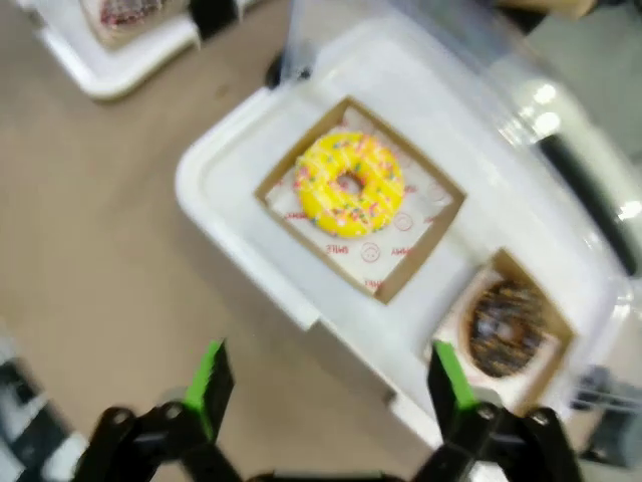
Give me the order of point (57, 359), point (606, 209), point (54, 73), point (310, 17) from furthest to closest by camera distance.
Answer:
1. point (54, 73)
2. point (57, 359)
3. point (310, 17)
4. point (606, 209)

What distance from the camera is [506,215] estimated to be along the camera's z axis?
1.133 ft

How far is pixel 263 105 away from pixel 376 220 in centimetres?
14.3

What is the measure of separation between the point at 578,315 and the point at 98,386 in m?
0.52

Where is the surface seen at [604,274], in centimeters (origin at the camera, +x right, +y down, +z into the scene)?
(35.4, 3.2, 35.6)

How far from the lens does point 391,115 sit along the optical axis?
340 mm

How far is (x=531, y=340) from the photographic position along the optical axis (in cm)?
30.5

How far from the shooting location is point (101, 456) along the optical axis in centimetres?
6.9

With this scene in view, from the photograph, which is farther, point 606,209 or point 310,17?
point 310,17

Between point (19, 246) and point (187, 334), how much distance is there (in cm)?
21.2

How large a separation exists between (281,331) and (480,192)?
23.9 cm

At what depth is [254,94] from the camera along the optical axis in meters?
0.30

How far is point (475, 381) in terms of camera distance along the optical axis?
0.32 m

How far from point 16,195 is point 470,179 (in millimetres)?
484

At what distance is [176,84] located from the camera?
32.5 centimetres

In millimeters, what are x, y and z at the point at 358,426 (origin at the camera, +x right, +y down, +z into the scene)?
(34, 164, 310)

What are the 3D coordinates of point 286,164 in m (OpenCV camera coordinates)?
(-0.030, -0.072, 0.300)

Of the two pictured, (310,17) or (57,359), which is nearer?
(310,17)

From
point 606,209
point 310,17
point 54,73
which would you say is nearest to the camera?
point 606,209

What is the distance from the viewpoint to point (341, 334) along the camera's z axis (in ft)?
0.96

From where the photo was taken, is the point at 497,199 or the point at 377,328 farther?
the point at 497,199

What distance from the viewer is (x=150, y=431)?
8.6cm

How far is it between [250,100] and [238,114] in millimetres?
18
